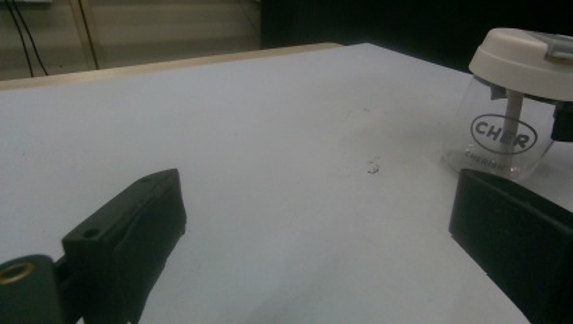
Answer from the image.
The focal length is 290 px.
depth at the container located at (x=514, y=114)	8.4 inches
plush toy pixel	not found
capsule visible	no
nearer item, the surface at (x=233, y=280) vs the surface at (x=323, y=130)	the surface at (x=233, y=280)
